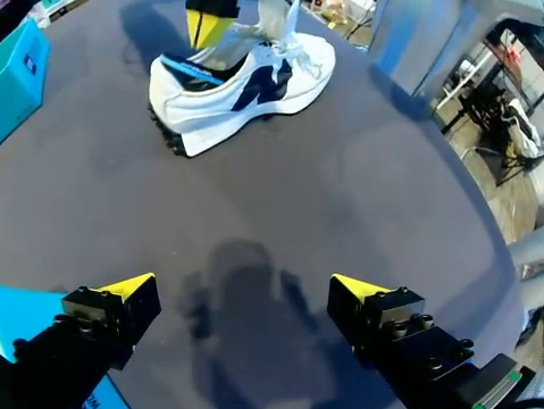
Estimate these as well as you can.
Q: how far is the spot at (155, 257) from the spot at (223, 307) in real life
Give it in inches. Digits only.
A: 3.8
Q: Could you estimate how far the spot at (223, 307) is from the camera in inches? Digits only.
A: 9.4
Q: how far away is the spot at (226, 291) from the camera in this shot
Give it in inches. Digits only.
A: 9.7
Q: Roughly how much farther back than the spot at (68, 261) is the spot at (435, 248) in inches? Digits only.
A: 2.3
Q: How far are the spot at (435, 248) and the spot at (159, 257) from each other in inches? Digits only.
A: 14.4
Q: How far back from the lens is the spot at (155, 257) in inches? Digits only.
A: 9.7
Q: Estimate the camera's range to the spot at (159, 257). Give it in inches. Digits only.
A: 9.8
